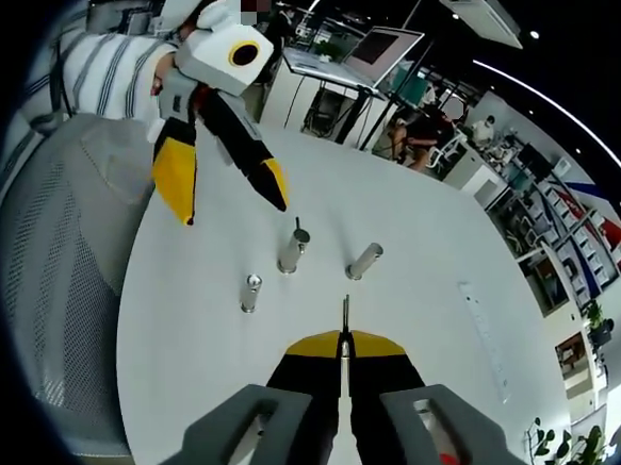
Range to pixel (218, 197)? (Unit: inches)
12.6
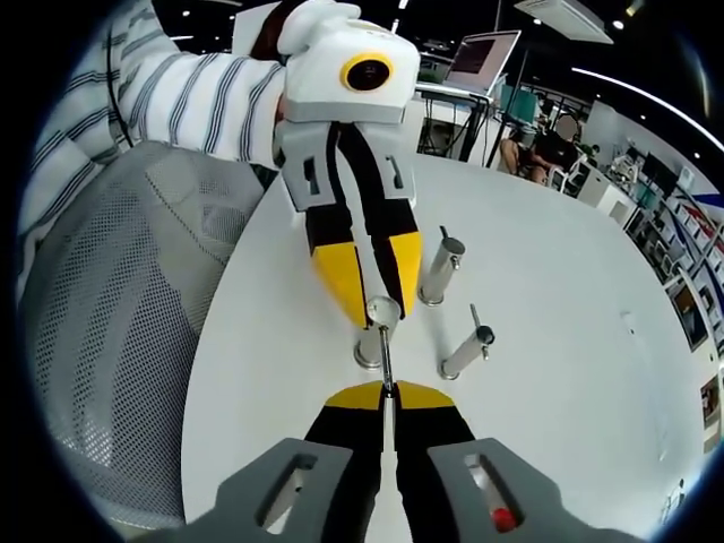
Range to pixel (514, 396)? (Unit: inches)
6.4
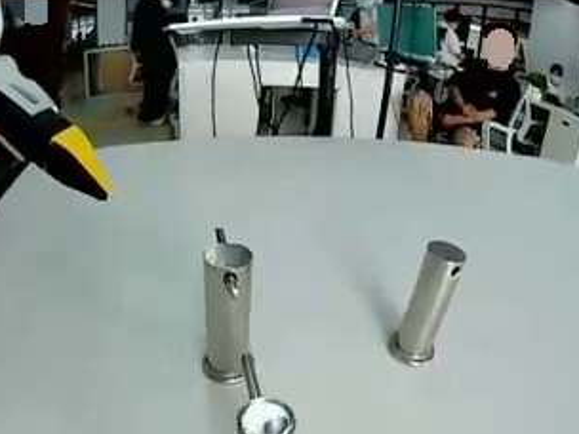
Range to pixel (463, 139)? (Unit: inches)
80.2
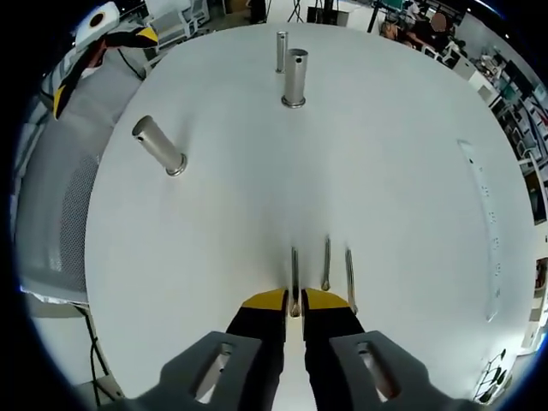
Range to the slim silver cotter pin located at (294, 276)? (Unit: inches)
5.0
